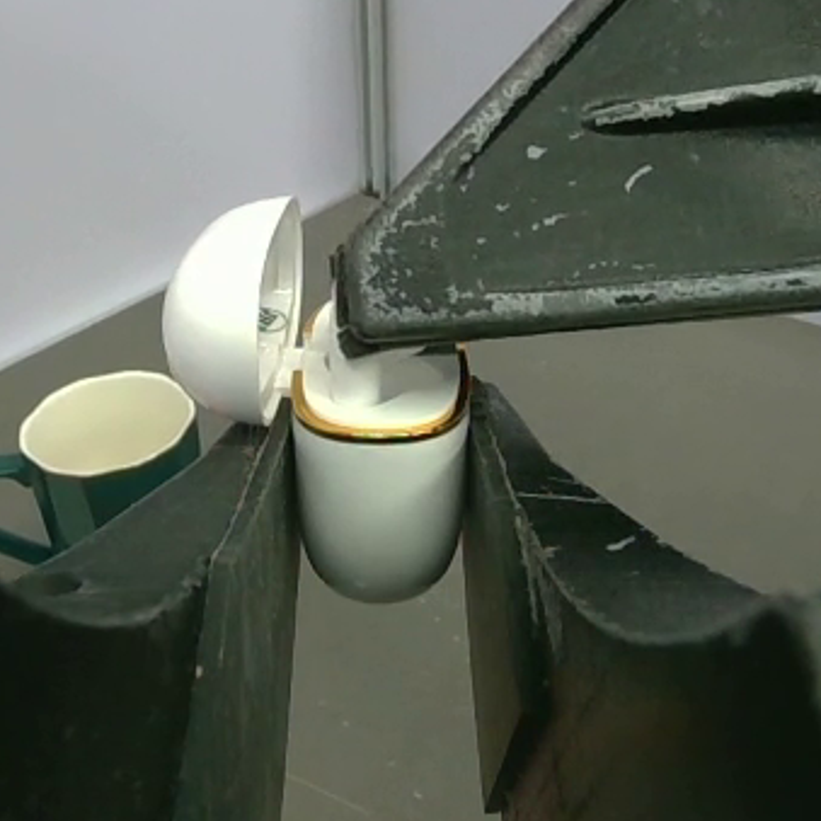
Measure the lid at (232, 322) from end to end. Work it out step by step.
Actual size ~ 2.7 cm
Edges: (232, 211), (232, 417)
Size in pixels = 417 - 211 = 206 px
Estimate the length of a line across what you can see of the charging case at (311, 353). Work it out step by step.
Actual size ~ 5.2 cm
Edges: (214, 221), (454, 549)
Size in pixels = sqrt((454 - 214)**2 + (549 - 221)**2) = 406 px
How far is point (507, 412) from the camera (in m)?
0.133
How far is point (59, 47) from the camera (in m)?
0.716
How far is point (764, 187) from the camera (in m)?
0.111
